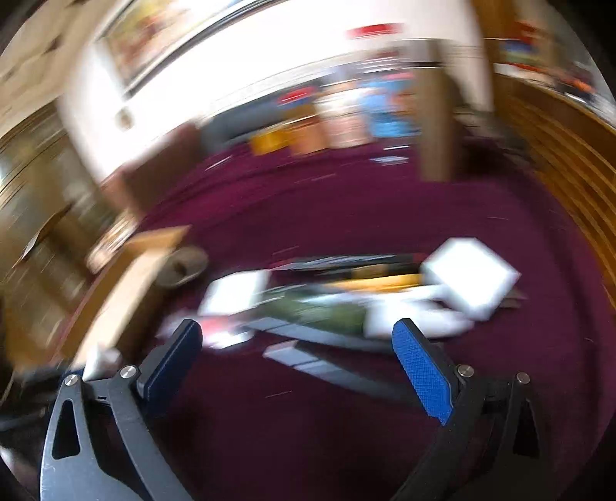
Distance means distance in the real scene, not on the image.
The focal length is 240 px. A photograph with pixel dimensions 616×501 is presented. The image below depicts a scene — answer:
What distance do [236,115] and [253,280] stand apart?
158.8 cm

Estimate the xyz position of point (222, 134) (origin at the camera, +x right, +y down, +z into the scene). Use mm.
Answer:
(-532, -853, 1509)

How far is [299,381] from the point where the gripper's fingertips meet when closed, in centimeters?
6.6

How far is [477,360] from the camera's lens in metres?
0.12

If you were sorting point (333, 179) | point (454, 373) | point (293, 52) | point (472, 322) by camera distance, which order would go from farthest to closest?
1. point (293, 52)
2. point (333, 179)
3. point (472, 322)
4. point (454, 373)

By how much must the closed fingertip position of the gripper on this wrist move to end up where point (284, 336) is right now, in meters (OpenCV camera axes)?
(-0.011, 0.034, 0.061)

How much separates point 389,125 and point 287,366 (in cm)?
38.3

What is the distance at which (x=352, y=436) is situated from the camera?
0.12 metres

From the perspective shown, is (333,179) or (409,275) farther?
(333,179)

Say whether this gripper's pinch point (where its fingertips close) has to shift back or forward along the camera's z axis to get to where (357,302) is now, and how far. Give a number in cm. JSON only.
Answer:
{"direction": "forward", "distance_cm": 4.2}

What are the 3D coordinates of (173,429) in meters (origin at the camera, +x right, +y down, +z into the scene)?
(-0.109, 0.158, 0.146)

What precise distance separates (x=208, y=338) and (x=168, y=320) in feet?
0.26

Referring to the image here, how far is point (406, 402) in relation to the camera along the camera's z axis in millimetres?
121

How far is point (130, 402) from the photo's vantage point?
0.156ft

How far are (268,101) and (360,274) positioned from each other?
152.0 centimetres

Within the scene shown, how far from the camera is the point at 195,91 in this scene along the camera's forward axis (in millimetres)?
1489

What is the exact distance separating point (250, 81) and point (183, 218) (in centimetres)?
152.0

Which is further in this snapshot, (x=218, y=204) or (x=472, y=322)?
(x=218, y=204)

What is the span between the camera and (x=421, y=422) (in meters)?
0.11

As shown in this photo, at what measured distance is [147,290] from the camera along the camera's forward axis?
25.6cm

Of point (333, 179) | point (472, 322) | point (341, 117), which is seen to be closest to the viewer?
point (472, 322)

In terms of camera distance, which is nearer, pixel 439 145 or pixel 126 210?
pixel 439 145

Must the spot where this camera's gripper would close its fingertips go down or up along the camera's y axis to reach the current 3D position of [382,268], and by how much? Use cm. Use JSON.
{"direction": "up", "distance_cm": 2.4}

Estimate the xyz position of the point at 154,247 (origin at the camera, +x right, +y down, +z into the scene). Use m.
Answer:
(-0.257, -0.009, 0.377)

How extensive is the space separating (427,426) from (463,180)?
0.951 ft

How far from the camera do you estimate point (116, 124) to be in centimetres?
177.6

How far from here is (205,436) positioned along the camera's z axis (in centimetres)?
13.9
